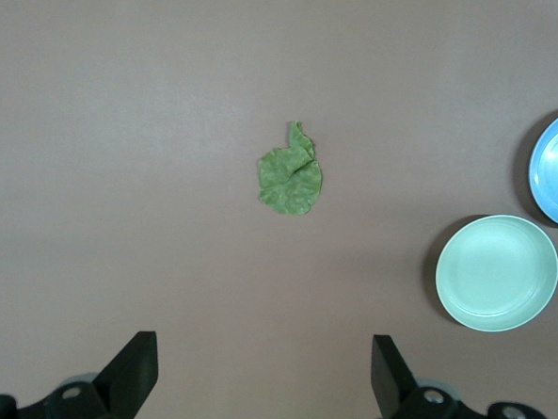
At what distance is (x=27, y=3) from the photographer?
592 millimetres

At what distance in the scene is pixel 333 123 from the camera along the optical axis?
58.9 centimetres

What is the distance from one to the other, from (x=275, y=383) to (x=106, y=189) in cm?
45.3

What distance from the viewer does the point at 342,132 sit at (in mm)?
591

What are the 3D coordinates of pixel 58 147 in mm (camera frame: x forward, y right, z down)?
(620, -370, -104)

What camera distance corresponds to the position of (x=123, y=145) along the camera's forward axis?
0.613 metres

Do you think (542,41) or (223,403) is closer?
(542,41)

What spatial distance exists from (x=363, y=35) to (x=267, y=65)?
0.157m

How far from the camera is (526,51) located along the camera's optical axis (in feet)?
1.832

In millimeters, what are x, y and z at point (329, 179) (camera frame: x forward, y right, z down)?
(602, 84, -50)

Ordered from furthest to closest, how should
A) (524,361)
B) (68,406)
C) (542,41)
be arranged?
(524,361) → (542,41) → (68,406)

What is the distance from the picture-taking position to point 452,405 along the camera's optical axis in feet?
0.326

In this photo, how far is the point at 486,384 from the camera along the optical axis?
2.077 feet

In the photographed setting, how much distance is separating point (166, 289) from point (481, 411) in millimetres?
607

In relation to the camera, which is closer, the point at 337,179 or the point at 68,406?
the point at 68,406

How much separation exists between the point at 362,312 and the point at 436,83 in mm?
397

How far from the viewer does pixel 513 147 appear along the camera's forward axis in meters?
0.578

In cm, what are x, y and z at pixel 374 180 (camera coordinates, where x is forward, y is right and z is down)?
(59.8, 15.7, -4.8)

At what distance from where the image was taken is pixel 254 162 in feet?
1.985

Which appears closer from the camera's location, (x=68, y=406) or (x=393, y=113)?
(x=68, y=406)

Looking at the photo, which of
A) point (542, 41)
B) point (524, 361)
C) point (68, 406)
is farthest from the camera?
point (524, 361)

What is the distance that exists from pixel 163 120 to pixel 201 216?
170mm

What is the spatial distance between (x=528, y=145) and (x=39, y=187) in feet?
2.686
